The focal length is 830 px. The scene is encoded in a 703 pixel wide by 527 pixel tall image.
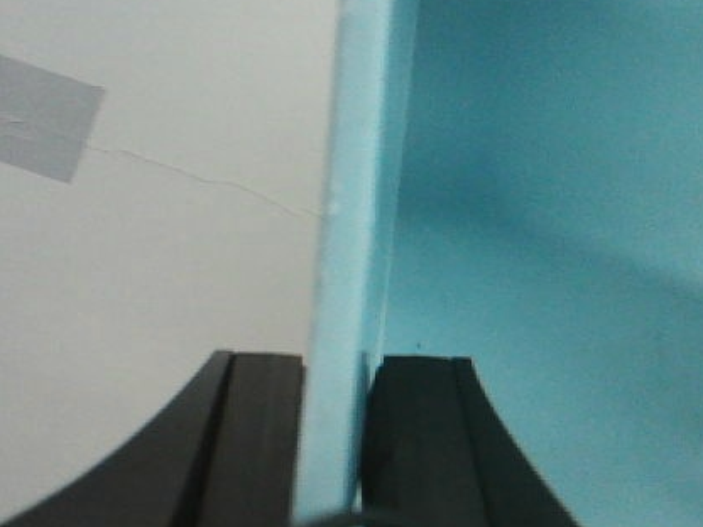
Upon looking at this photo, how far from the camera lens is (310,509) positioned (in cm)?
8.6

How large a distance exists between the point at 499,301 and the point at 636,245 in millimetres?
33

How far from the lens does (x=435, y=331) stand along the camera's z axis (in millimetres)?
200

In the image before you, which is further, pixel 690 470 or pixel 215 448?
pixel 690 470

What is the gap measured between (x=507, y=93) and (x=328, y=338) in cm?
11.4

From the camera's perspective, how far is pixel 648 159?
0.19 meters

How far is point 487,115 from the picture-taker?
0.19 m

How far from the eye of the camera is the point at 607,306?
19.0cm

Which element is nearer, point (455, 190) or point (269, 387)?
point (269, 387)

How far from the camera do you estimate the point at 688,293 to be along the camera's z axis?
0.617ft

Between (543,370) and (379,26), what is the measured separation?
0.12 metres

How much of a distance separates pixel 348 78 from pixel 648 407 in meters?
0.13

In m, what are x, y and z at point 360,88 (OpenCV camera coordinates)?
(0.001, -0.020, 0.097)

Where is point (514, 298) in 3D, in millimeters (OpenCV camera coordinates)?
(38, 8, 195)

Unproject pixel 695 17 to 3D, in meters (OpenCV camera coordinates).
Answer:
(0.075, -0.054, 0.185)

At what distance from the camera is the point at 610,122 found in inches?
7.39

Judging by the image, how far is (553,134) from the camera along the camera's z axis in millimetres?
189

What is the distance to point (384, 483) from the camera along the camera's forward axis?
0.09 meters

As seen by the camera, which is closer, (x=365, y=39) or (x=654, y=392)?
(x=365, y=39)

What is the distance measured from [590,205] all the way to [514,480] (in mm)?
113
